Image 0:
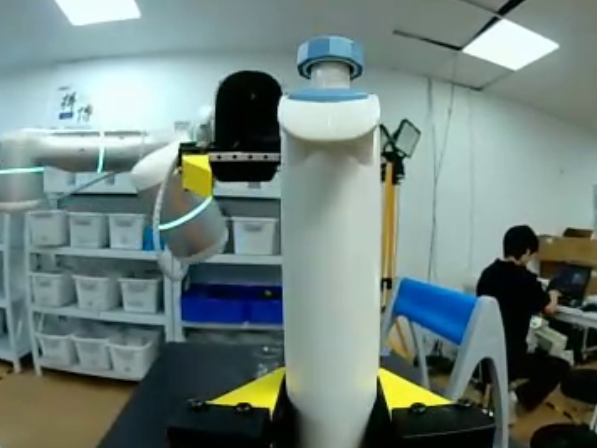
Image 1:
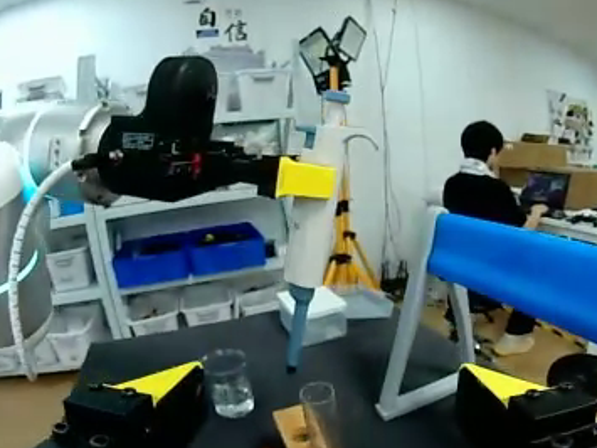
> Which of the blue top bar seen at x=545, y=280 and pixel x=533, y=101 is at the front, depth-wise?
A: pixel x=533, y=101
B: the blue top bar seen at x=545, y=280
B: the blue top bar seen at x=545, y=280
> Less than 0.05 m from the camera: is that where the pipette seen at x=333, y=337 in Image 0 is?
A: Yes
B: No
B: No
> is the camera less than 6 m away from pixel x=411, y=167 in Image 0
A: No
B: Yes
B: Yes
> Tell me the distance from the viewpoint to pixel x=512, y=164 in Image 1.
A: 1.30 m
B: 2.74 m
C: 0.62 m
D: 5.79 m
B: 2.74 m
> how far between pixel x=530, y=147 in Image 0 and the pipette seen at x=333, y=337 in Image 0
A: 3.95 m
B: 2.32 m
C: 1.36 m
A: 3.95 m
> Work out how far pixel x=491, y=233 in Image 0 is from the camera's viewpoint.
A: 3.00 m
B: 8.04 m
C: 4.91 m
A: 3.00 m
